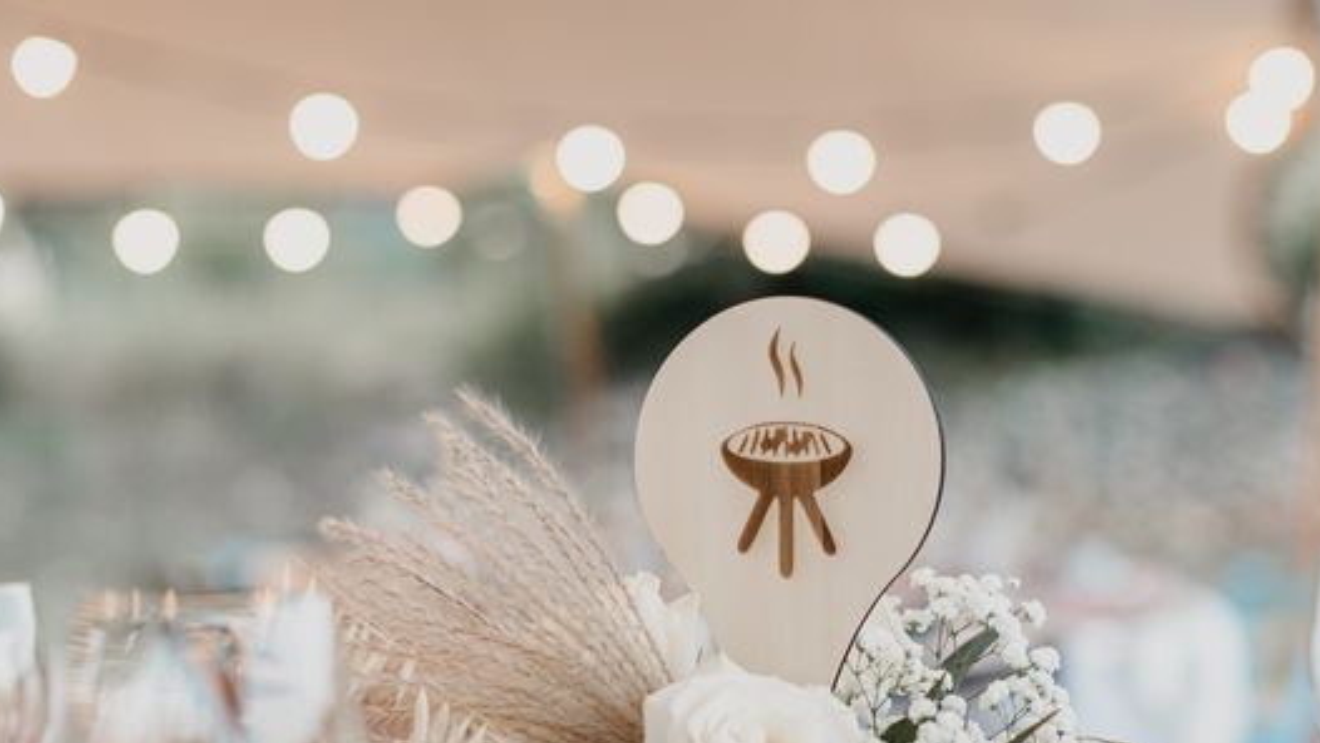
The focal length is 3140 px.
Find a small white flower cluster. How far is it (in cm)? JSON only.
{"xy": [944, 714], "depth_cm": 110.8}
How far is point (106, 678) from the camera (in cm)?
96.5
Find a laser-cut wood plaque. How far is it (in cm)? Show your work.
Pixel: (786, 478)
Edges: (786, 297), (791, 678)
Apparent size = √((791 - 786)² + (678 - 297)²) = 381 px
Physical size ≈ 14.0 cm
Distance from the camera = focal length × physical size / apparent size = 3140 × 14.0 / 381 = 115.4 cm
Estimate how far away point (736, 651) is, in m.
1.157
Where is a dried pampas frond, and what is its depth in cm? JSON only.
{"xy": [495, 628], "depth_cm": 109.8}
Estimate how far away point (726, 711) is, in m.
1.063
